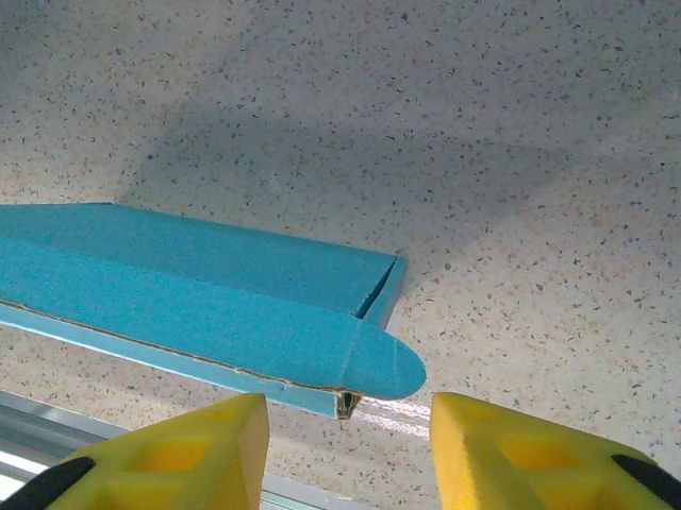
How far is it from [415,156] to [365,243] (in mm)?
58

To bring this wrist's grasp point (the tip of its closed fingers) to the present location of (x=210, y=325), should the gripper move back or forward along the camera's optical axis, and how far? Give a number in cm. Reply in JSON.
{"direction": "forward", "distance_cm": 2.4}

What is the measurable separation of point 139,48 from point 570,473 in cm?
32.0

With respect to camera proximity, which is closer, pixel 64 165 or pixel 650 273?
pixel 650 273

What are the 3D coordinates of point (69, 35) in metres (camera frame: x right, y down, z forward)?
(-0.187, -0.154, 0.283)

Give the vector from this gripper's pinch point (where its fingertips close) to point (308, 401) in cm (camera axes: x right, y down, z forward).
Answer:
(-1.1, 0.3, 1.9)

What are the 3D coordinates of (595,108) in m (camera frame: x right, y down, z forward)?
(0.134, -0.079, 0.218)

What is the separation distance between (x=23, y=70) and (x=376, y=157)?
0.857 ft

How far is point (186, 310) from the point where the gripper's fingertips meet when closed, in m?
0.058

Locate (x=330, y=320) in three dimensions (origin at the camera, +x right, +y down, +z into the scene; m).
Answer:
(-0.003, 0.018, 0.123)

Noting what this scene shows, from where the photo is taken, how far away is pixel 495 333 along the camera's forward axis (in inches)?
9.19

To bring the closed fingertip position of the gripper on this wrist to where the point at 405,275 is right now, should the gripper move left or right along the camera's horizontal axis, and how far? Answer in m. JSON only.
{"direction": "right", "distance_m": 0.036}

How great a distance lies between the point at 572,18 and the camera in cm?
21.8

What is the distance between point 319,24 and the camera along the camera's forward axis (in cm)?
24.6

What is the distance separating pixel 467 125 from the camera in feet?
0.759

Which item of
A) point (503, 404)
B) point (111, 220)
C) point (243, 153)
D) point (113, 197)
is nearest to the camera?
point (111, 220)

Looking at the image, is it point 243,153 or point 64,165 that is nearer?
point 243,153

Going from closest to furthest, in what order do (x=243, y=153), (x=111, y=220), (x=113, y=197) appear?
(x=111, y=220) < (x=243, y=153) < (x=113, y=197)

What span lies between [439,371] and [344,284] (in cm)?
11.3

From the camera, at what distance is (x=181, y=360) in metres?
0.111

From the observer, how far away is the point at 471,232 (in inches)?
9.19

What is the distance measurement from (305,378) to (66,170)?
0.908 ft

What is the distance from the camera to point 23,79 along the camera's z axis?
0.961 feet

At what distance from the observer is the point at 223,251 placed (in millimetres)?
184

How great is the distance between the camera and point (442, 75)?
233 mm

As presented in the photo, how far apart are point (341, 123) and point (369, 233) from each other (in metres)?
0.067

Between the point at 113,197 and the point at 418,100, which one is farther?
the point at 113,197
